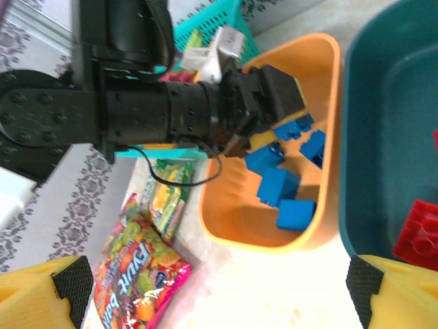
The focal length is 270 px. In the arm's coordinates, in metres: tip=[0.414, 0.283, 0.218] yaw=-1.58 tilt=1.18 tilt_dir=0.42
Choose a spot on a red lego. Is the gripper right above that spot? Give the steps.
Red lego: pixel (421, 233)
Going straight down, the gripper lands at: (400, 303)
Offset right in the picture ≈ 0.035 m
Offset up in the picture ≈ 0.045 m
Picture right, in the arm's axes = (cos(yaw), sin(yaw)) = (cos(-1.58), sin(-1.58)) = (-0.009, -1.000)
Picture up, in the arm's axes = (-sin(yaw), cos(yaw)) = (1.000, -0.009)
Move = offset right × picture right + offset up × picture up = 0.035 × (-0.009, -1.000) + 0.045 × (1.000, -0.009) = (0.045, -0.035) m
Goal = tip + move = (0.414, 0.283) + (0.045, -0.035) = (0.459, 0.248) m
Distance to move = √(0.045² + (-0.035)²) = 0.057 m
Lined up (within 0.02 m)? 0.057 ≥ 0.02, so no
